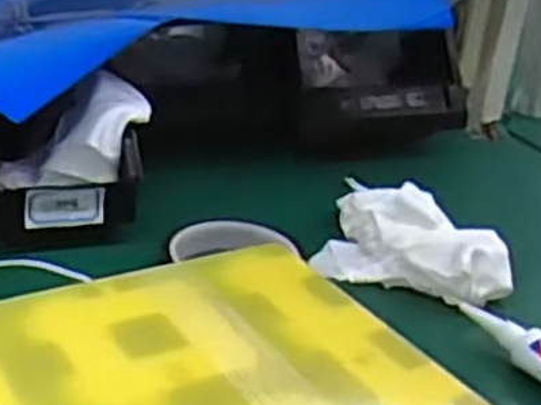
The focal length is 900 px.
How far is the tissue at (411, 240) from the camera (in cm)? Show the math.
Opposite edges: (317, 252), (512, 292)
Real size: about 12.7 cm
Size in the image = sqrt((512 - 317)^2 + (292 - 252)^2) = 199 px
Depth = focal length * real size / size in the image = 900 * 12.7 / 199 = 57.4 cm
